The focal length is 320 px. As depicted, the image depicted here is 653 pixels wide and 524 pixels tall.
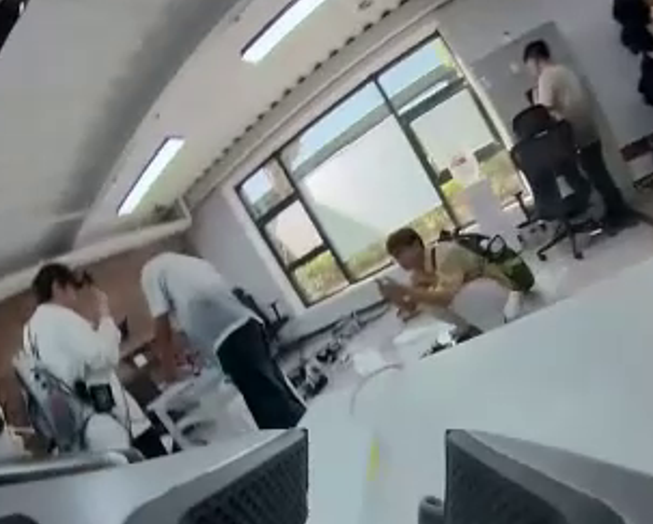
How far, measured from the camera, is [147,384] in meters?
3.183

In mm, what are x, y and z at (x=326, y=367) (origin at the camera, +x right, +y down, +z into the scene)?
(-14, 1036, 3121)

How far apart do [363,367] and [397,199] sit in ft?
7.011

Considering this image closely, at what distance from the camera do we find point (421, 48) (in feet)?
10.473

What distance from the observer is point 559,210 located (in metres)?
1.929

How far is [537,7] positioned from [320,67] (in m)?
2.369

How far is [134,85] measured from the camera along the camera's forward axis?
2.183m

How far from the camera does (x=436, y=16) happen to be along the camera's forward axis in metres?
2.779

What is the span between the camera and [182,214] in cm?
478.9

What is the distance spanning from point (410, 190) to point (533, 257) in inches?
68.82

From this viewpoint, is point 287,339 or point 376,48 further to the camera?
point 287,339

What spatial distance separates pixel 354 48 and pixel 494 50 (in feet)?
4.951

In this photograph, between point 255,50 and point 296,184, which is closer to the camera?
point 255,50

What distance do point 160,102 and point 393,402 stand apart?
272.4cm

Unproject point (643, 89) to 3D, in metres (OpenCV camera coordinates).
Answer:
(2.800, -1.625, 1.927)

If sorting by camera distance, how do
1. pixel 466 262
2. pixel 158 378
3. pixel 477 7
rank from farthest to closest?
pixel 158 378 > pixel 477 7 > pixel 466 262

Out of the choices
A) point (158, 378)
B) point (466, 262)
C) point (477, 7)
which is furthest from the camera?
point (158, 378)

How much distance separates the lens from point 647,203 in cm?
171.0

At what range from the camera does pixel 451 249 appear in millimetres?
1791

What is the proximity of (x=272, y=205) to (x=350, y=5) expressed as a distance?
2706mm

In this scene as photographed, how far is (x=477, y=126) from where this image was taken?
125.69 inches

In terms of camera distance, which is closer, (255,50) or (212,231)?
(255,50)

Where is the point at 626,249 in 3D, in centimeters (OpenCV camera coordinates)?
(193.4, -9.7, 159.3)
